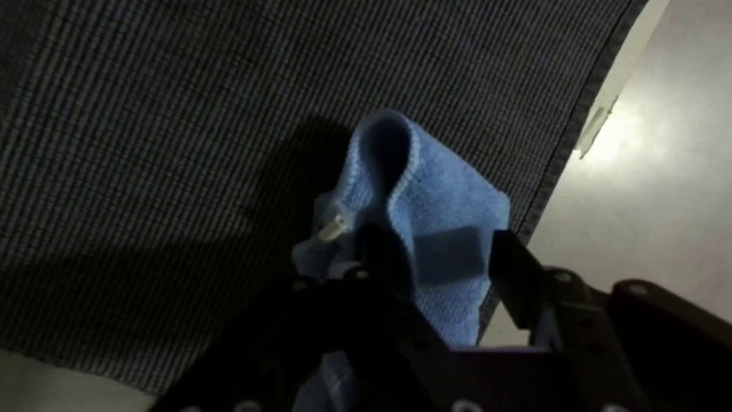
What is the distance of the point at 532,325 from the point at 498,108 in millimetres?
103

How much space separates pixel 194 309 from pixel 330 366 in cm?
6.7

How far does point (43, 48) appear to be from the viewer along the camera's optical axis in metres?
0.15

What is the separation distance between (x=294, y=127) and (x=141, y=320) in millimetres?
103

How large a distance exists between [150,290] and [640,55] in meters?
0.25

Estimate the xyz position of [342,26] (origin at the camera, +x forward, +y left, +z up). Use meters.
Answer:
(0.172, 0.010, 0.075)

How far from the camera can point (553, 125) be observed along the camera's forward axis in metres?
0.20

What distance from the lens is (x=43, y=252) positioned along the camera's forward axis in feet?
0.53

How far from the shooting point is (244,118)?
0.17 m

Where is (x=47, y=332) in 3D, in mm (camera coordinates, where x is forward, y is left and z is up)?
(167, 126, -50)

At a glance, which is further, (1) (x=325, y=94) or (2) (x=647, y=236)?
(2) (x=647, y=236)

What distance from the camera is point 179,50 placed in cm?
16.1

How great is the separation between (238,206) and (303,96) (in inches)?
2.10

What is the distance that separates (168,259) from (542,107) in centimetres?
18.0

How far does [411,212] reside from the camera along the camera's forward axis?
0.16 m

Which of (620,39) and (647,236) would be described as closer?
(620,39)

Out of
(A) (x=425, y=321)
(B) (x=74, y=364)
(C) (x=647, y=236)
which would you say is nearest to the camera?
(A) (x=425, y=321)

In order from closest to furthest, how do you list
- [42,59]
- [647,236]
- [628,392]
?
[628,392] < [42,59] < [647,236]

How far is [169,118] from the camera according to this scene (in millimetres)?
165

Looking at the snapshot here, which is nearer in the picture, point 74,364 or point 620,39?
point 74,364

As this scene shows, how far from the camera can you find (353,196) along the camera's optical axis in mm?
158

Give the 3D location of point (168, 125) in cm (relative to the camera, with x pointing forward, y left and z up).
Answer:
(16.5, 7.7, 3.3)

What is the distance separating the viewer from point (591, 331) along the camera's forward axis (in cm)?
9.3
